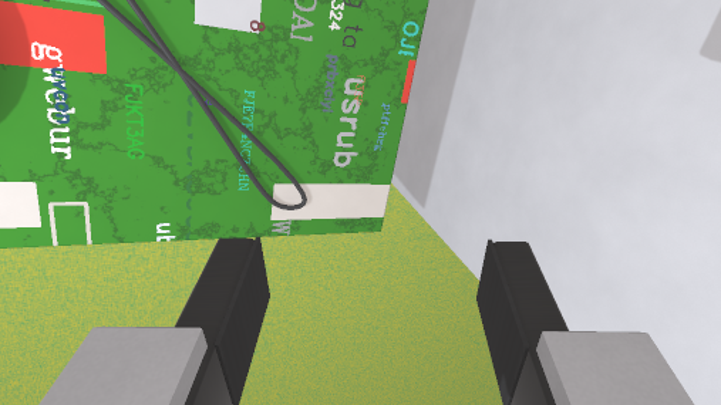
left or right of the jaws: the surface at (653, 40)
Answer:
Right, that's it.
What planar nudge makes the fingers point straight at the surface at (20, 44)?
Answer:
Slide 0.263 m to the left and 0.001 m up.
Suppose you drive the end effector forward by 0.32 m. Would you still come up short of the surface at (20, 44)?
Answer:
no
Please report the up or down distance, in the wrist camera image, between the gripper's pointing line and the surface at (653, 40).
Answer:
Estimate: 0.008 m up.
